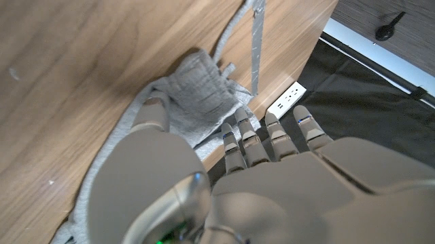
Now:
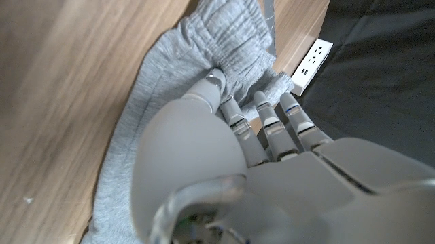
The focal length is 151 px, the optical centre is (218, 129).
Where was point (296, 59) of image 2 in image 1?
[276, 93]
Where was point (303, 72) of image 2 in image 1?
[279, 106]
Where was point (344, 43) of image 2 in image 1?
[316, 90]
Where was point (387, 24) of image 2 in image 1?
[348, 86]
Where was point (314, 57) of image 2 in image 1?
[290, 96]
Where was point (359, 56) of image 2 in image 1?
[324, 104]
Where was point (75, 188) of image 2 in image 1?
[81, 177]
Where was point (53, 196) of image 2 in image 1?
[65, 181]
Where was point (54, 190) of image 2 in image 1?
[67, 177]
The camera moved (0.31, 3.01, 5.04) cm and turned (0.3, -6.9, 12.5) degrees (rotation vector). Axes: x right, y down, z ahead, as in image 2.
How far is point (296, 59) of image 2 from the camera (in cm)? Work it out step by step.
Same point in image 1: (276, 93)
Lens distortion: small, but non-square pixels can throw off triangulation
Estimated depth ≈ 39.3 cm
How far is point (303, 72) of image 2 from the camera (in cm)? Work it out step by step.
Same point in image 1: (279, 106)
Lens distortion: small, but non-square pixels can throw off triangulation
Estimated depth ≈ 43.6 cm
